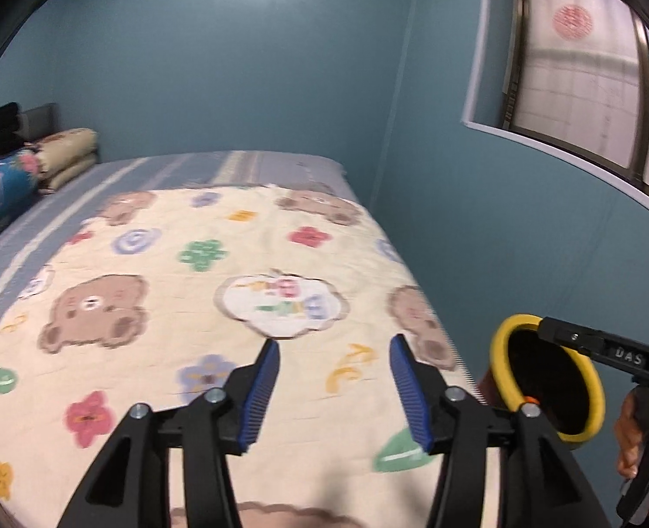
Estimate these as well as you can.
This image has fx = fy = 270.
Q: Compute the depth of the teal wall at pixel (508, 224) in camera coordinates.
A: approx. 648 mm
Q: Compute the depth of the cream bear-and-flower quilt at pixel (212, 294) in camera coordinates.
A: approx. 403 mm
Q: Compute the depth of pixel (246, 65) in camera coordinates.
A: approx. 1247 mm
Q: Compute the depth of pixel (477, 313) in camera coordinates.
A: approx. 766 mm
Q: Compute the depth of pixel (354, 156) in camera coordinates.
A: approx. 1665 mm
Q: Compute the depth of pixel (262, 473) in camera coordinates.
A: approx. 193 mm
